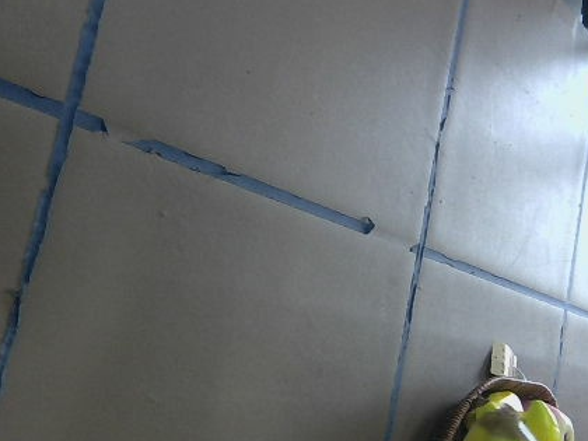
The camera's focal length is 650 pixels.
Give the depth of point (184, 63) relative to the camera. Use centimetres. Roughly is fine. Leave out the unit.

45

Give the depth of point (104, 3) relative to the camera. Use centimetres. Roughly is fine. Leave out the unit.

40

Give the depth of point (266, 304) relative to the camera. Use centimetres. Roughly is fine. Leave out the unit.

51

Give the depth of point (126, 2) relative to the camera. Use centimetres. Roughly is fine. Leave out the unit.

41

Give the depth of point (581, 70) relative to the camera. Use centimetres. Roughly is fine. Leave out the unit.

96

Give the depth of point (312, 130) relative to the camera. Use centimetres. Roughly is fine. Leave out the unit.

54

